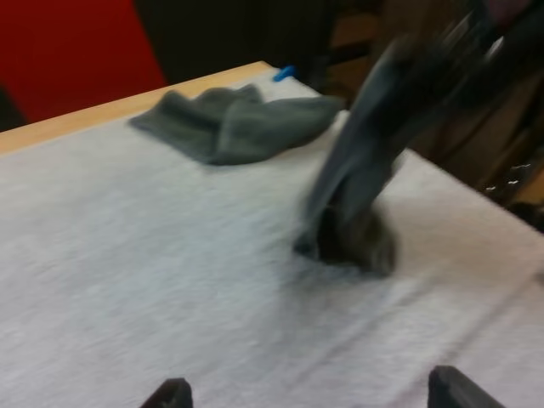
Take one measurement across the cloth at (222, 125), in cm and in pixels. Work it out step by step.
True size ≈ 24.5 cm
Edges: (149, 131), (334, 117)
Size in pixels = √((334 − 149)² + (131 − 117)²) = 186 px
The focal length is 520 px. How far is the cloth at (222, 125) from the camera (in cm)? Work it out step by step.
Distance from the camera = focal length × true size ÷ size in pixels = 520 × 24.5 ÷ 186 = 68.5 cm
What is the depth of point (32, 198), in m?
0.55
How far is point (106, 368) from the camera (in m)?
0.42
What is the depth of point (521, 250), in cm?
60.4
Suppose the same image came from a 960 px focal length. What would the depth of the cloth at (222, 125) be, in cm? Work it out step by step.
Distance from the camera = focal length × true size ÷ size in pixels = 960 × 24.5 ÷ 186 = 126.5 cm
